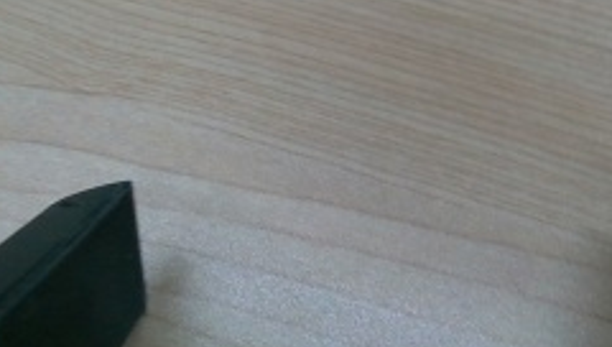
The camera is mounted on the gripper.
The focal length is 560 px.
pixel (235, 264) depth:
4.1 in.
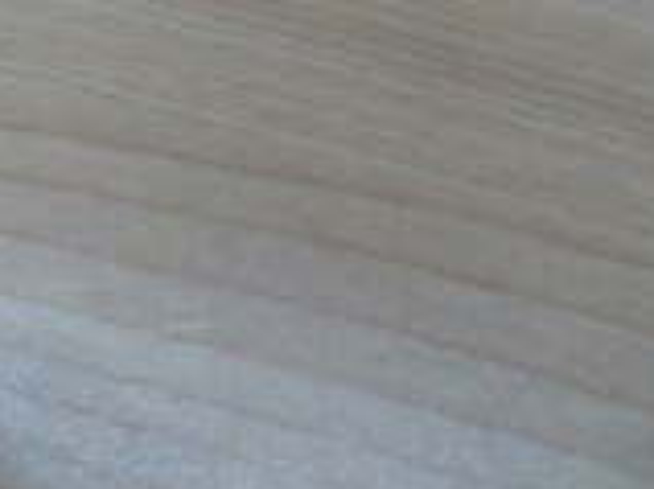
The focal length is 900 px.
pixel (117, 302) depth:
4.2 in.
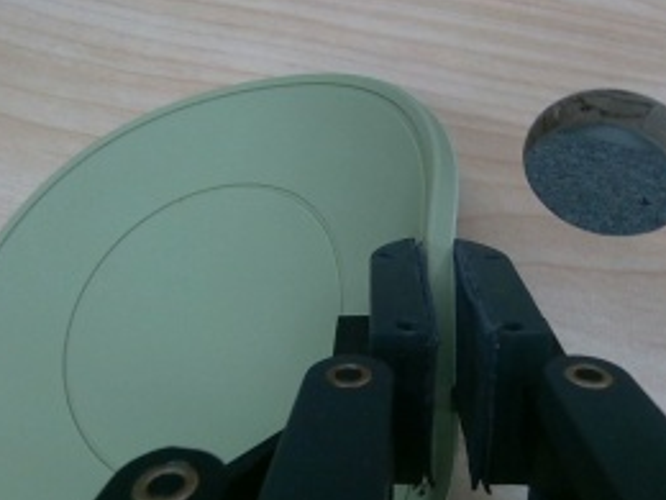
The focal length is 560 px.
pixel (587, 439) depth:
2.2 in.
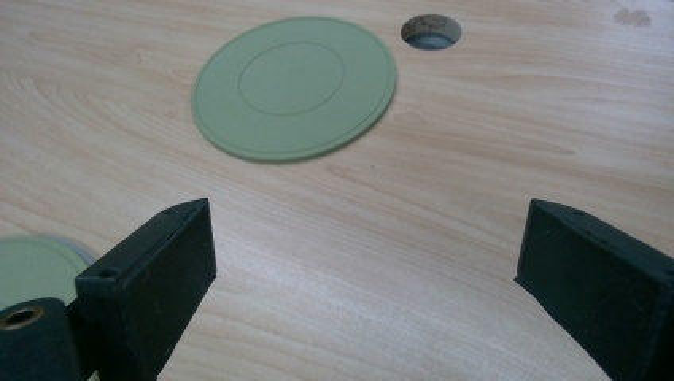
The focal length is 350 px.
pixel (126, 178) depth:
9.4 in.
